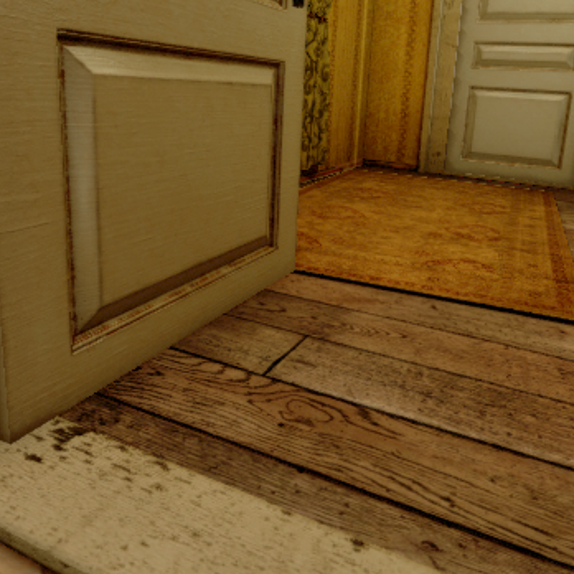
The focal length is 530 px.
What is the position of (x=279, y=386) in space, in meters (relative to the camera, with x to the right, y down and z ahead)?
(-0.01, 0.22, 1.31)

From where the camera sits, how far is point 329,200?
322 cm

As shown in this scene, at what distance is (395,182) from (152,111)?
10.00ft

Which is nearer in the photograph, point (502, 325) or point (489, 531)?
point (489, 531)

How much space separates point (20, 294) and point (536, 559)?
0.96 m

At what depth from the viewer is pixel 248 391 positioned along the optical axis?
1285mm

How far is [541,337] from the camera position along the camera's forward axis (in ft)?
5.16

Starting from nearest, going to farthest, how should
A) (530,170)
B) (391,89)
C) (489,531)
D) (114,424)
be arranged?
(489,531) → (114,424) → (530,170) → (391,89)

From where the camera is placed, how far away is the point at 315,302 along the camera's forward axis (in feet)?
5.82

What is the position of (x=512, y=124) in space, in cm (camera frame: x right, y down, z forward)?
(191, -137, 415)

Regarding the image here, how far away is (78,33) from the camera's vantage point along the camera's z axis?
949mm

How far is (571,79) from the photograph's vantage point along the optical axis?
3.83 m

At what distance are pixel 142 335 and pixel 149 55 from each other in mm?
643

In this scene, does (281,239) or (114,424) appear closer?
(114,424)

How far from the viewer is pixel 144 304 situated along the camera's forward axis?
1322 mm

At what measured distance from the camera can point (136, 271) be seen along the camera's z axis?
4.05ft

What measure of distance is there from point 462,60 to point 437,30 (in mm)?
331

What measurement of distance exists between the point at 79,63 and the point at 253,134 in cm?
62

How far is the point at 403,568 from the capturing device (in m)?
0.82

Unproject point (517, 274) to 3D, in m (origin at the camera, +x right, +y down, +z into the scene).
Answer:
(0.92, -0.06, 2.04)

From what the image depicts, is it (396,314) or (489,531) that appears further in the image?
(396,314)

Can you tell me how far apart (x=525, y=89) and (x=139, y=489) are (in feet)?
13.9

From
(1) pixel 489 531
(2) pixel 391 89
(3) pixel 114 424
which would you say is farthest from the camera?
(2) pixel 391 89
